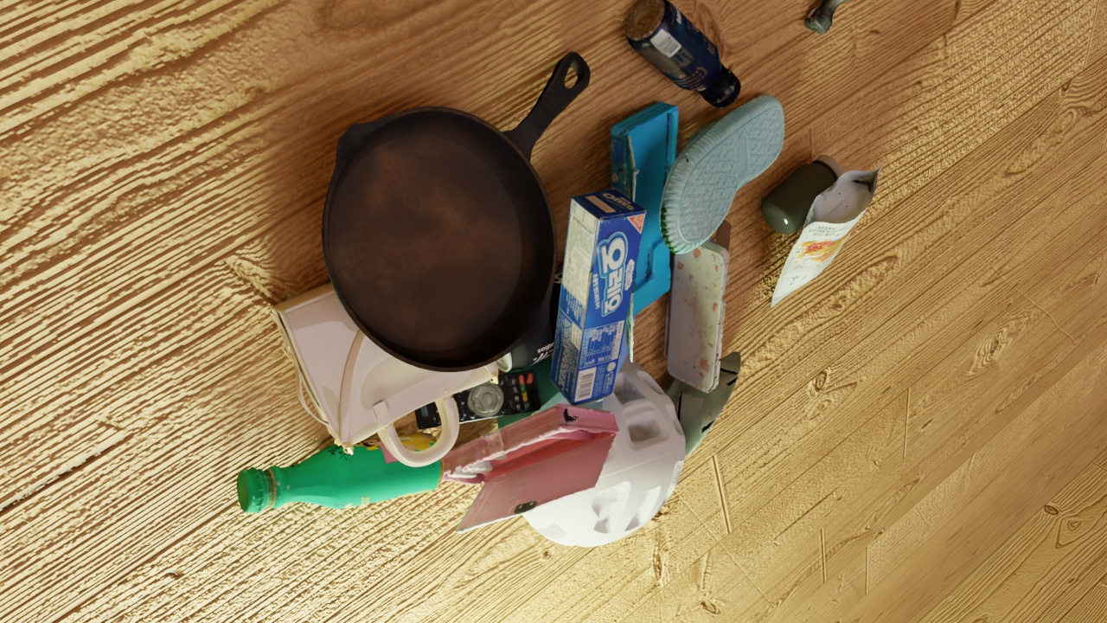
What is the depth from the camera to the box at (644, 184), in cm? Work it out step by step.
Opposite edges: (646, 107), (644, 309)
Physical span across the line of sight ≈ 22.5 cm
Span in pixels = sqrt((646 - 644)^2 + (309 - 107)^2) = 202 px
Focal length ≈ 790 px
Distance from the camera = focal length * physical span / span in pixels = 790 * 22.5 / 202 = 88.0 cm
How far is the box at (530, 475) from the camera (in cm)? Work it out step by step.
Opposite edges: (443, 479), (613, 414)
Physical span across the line of sight ≈ 20.4 cm
Span in pixels = sqrt((613 - 443)^2 + (479 - 414)^2) = 182 px
Distance from the camera = focal length * physical span / span in pixels = 790 * 20.4 / 182 = 88.5 cm
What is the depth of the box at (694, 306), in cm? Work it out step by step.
Opposite edges: (721, 224), (708, 392)
Physical span across the line of sight ≈ 22.0 cm
Span in pixels = sqrt((721 - 708)^2 + (392 - 224)^2) = 169 px
Distance from the camera = focal length * physical span / span in pixels = 790 * 22.0 / 169 = 102.8 cm
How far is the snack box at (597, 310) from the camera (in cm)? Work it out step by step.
Opposite edges: (609, 189), (585, 402)
Physical span across the line of sight ≈ 21.9 cm
Span in pixels = sqrt((609 - 585)^2 + (402 - 189)^2) = 214 px
Distance from the camera = focal length * physical span / span in pixels = 790 * 21.9 / 214 = 80.8 cm
